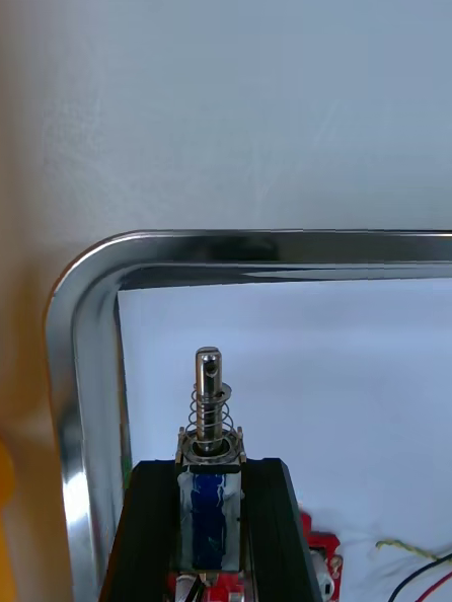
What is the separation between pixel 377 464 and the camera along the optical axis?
0.661 ft

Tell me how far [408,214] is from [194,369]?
0.115 m

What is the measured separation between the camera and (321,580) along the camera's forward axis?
191 millimetres

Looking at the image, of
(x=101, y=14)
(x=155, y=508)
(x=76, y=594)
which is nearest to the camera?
(x=155, y=508)

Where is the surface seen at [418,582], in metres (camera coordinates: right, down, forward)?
(0.105, 0.154, 0.226)

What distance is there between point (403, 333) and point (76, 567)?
173 mm

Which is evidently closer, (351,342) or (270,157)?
(270,157)

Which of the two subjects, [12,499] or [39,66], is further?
[12,499]

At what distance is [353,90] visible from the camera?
0.155m

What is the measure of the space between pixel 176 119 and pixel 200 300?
73 mm

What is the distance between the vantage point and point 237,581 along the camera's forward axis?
0.675 ft

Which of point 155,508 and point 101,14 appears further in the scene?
point 101,14

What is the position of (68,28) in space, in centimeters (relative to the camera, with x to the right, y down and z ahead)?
(-5.8, -10.0, 13.9)

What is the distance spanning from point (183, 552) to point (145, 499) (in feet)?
0.056

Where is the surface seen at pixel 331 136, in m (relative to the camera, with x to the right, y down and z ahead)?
(0.043, -0.067, 0.159)

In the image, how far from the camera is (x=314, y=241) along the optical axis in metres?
0.137

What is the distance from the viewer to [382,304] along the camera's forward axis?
0.587ft

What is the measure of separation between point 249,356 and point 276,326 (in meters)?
0.018

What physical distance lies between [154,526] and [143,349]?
0.318 ft

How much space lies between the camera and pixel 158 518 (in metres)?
0.083

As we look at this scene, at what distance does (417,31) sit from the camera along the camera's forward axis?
152 millimetres

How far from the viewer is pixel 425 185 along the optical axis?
0.168 meters

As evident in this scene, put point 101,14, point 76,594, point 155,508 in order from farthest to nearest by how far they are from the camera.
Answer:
point 76,594 > point 101,14 > point 155,508
